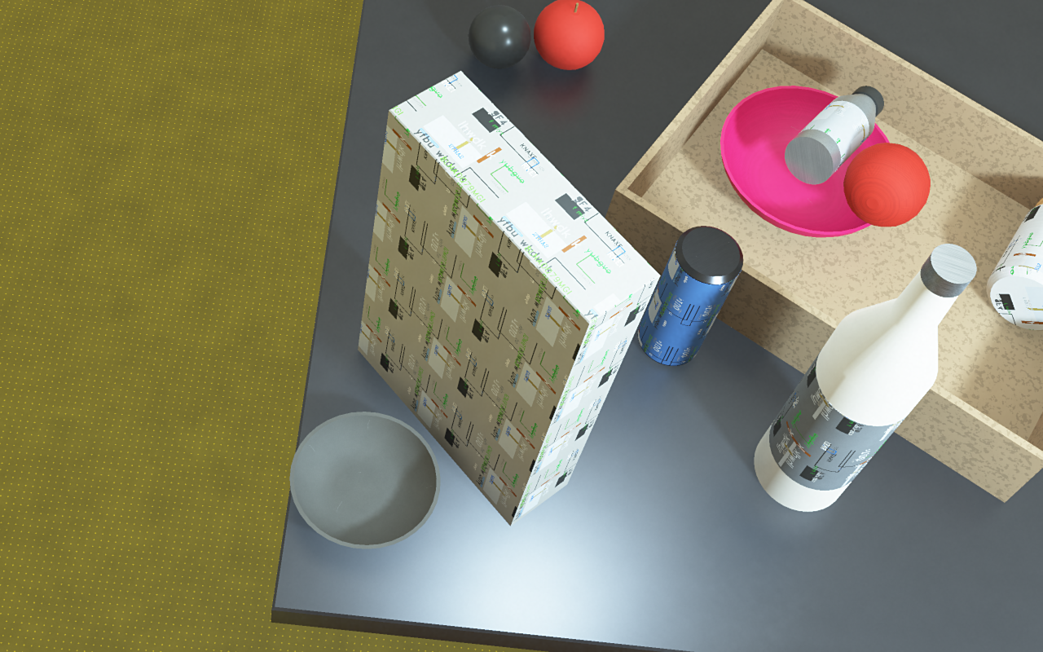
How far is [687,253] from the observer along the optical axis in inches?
42.93

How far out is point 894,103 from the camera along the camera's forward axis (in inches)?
53.02

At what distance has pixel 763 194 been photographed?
4.251 ft

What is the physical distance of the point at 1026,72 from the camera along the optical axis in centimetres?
143.9

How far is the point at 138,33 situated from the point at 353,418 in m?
1.582

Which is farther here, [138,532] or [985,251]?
[138,532]

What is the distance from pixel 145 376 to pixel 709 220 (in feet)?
3.754

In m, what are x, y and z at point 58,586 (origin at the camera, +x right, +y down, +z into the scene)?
(-0.628, 0.353, 1.966)

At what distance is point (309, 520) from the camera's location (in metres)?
1.047

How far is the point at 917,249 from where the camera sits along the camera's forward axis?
4.255 ft

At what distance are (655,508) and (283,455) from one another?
3.577ft

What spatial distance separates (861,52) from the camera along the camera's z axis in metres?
1.327

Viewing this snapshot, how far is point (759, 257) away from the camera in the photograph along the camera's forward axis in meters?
1.264

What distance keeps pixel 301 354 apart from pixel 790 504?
1204mm

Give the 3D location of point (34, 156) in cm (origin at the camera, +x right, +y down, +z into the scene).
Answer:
(-77.7, -27.0, 231.3)

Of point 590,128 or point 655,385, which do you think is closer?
point 655,385

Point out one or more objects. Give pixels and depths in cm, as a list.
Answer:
- bottle [860, 388]: 98.9 cm
- box [495, 295]: 91.9 cm

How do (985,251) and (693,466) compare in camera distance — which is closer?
(693,466)
